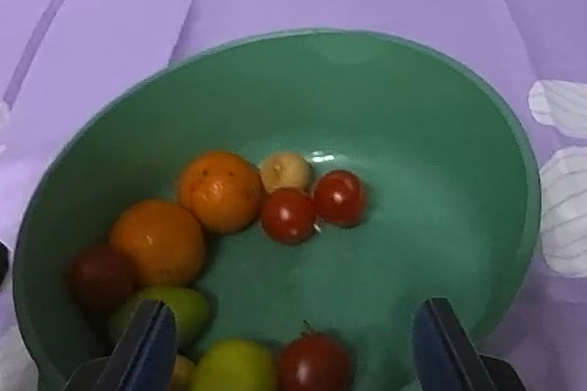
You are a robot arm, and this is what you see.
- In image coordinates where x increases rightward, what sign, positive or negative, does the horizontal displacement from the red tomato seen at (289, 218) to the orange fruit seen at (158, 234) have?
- negative
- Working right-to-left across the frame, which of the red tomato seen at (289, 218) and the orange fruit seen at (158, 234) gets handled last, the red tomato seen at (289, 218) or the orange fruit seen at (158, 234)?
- the orange fruit
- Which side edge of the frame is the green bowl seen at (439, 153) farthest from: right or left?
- left
